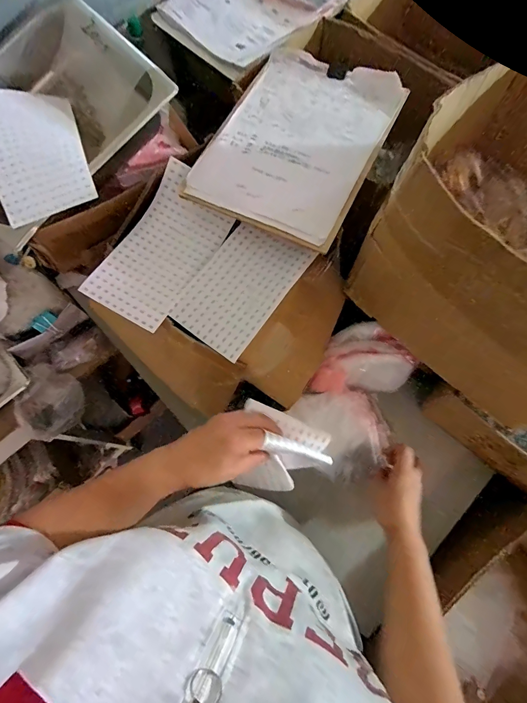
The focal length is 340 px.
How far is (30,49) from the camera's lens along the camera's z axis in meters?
0.54

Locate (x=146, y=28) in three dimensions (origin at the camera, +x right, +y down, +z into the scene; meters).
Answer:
(-0.211, -0.584, 0.608)

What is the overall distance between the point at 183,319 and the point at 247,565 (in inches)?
11.74

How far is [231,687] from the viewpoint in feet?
0.72

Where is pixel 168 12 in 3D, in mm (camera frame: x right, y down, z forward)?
(-170, -605, 599)

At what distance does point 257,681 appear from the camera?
0.23 metres

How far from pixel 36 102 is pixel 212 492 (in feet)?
2.12

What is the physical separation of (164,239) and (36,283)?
36.4 cm

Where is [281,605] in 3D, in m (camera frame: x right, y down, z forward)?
(0.015, 0.214, 0.283)

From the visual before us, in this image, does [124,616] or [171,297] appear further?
[171,297]

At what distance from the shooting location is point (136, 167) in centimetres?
53.7

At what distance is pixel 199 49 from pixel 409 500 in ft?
2.62

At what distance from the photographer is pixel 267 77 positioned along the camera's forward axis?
0.53 metres

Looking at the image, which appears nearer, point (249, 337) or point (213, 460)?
point (213, 460)

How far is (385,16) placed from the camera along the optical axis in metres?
0.69

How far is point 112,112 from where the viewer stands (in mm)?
526

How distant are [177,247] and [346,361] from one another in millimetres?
333

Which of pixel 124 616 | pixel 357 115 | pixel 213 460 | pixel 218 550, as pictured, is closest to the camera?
pixel 124 616

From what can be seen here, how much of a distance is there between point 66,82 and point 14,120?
13.6cm

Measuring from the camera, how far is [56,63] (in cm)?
54.5

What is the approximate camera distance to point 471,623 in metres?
0.57

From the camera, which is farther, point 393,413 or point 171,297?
point 393,413

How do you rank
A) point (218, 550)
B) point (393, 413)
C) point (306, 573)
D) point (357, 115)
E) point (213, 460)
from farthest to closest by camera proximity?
1. point (393, 413)
2. point (357, 115)
3. point (306, 573)
4. point (213, 460)
5. point (218, 550)
